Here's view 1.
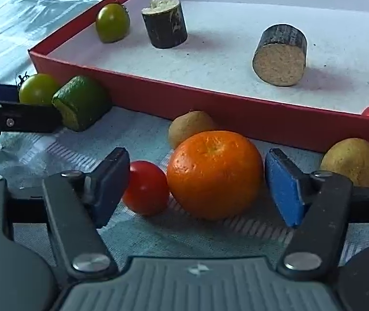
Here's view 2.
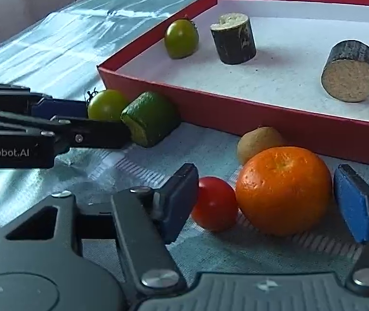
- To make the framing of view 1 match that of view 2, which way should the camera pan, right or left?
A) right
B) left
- B) left
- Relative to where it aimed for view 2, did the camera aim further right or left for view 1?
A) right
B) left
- A) right
